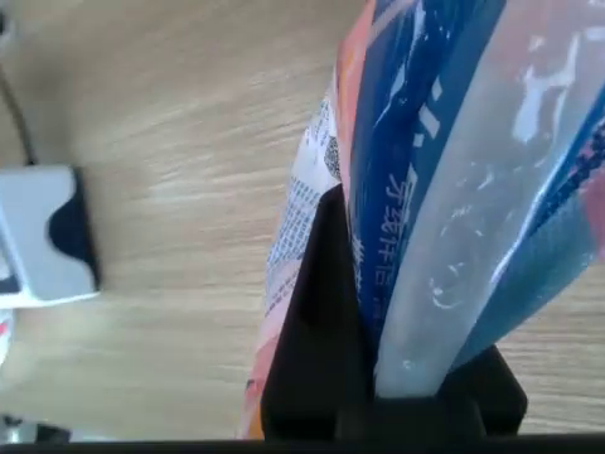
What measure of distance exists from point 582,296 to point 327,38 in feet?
0.684

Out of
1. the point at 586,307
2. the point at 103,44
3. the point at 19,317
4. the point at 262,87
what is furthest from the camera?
the point at 19,317

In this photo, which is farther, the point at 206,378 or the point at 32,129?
the point at 32,129

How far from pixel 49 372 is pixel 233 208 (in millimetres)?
313

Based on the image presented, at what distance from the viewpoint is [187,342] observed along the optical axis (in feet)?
1.138

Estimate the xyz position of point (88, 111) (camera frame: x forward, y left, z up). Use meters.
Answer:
(0.386, 0.195, 0.106)

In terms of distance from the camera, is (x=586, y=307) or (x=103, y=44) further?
(x=103, y=44)

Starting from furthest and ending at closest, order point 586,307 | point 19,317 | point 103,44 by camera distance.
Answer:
1. point 19,317
2. point 103,44
3. point 586,307

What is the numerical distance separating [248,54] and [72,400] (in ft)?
1.277

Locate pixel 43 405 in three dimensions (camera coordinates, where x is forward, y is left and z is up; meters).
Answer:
(0.466, 0.283, -0.196)

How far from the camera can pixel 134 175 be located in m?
0.362

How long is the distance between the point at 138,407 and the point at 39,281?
142 millimetres

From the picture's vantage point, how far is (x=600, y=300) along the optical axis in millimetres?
203

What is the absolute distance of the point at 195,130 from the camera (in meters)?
0.323

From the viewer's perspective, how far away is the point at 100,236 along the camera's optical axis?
1.281 feet

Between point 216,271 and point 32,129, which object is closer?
point 216,271

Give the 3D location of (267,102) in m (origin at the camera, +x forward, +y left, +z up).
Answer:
(0.287, 0.023, 0.086)

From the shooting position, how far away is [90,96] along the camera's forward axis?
0.383 meters

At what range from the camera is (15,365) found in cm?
48.7

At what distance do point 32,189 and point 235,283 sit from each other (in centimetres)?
19.0

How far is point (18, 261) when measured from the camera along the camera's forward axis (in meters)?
0.340

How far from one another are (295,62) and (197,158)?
109mm

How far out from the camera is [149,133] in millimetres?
349
